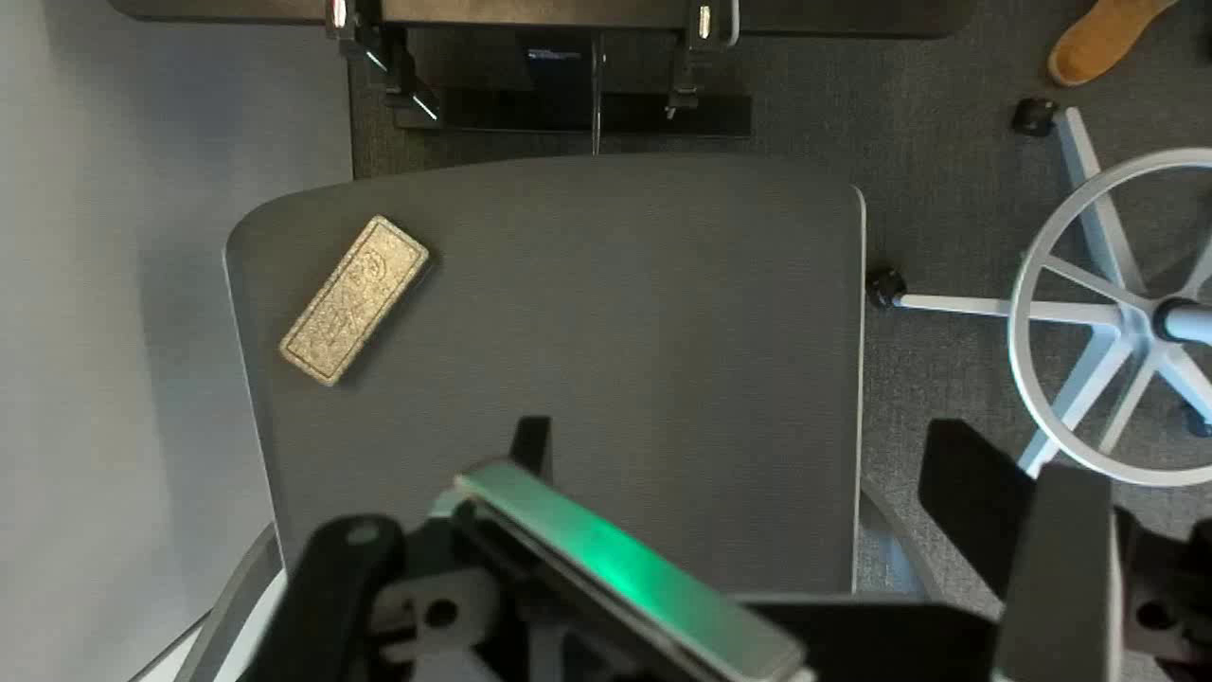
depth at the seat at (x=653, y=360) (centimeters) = 53.0
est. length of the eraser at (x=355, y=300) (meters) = 0.129
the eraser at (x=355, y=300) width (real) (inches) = 1.9
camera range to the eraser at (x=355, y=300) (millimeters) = 509
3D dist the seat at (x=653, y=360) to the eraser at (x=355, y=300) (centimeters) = 22.5
